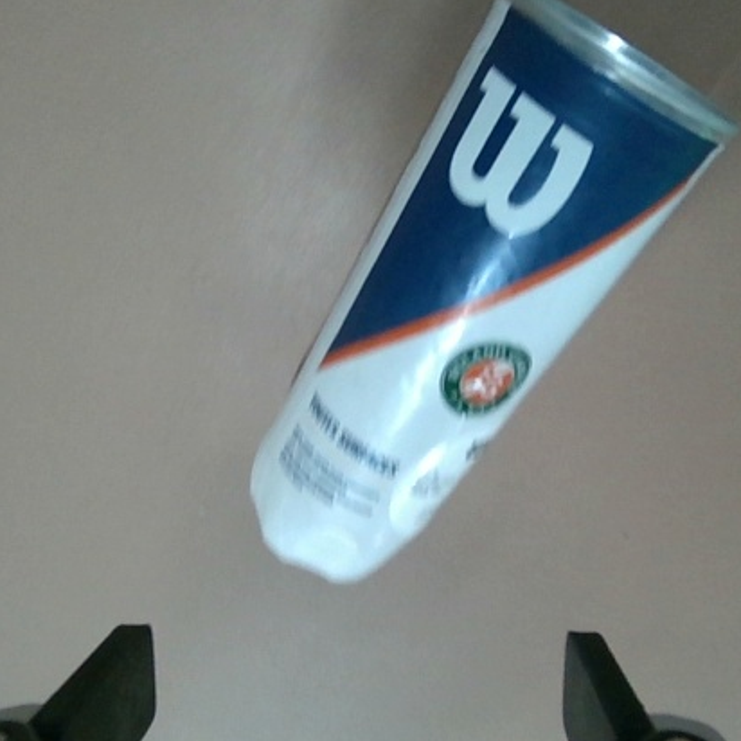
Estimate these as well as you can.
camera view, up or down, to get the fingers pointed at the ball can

up

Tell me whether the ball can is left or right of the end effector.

right

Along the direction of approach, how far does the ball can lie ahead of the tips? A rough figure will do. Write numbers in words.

four centimetres

